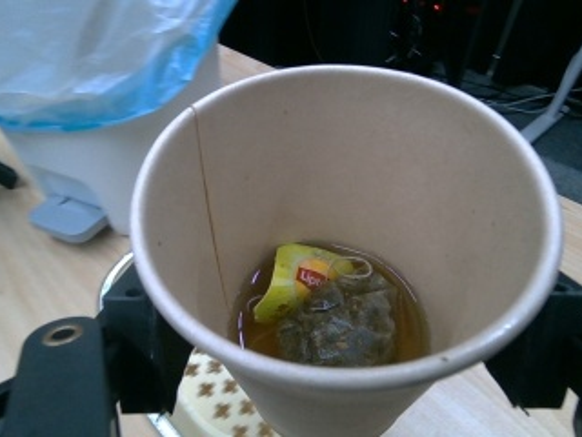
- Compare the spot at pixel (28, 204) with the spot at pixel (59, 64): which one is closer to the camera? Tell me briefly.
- That would be the spot at pixel (59, 64).
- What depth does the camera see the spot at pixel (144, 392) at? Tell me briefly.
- Roughly 73 millimeters.
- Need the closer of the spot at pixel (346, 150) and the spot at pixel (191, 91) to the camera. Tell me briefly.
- The spot at pixel (346, 150) is the nearer one.
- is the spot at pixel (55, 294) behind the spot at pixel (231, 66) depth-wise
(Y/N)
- N
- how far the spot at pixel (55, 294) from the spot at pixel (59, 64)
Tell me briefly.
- roughly 193 millimeters
